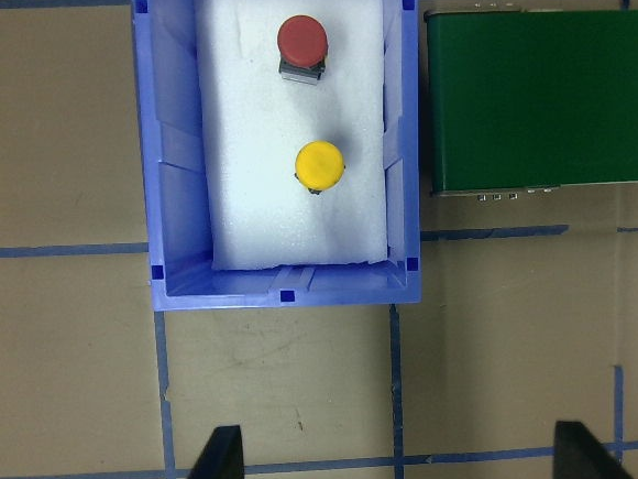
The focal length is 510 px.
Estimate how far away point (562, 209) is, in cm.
51.8
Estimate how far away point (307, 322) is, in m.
0.515
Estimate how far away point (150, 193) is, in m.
0.368
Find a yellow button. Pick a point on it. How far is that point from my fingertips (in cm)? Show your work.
Where the fingertips would meet: pixel (394, 436), depth ≈ 16.0 cm
Yellow button: pixel (319, 161), depth ≈ 40.9 cm
Forward = object depth − fingertip depth = 40.9 − 16.0 = 24.9 cm
Right of the fingertips ≈ -4.2 cm
Down from the fingertips ≈ -13.1 cm
Total distance = √(forward² + right² + down²) = √(24.9² + (-4.2)² + (-13.1)²) = 28.4 cm
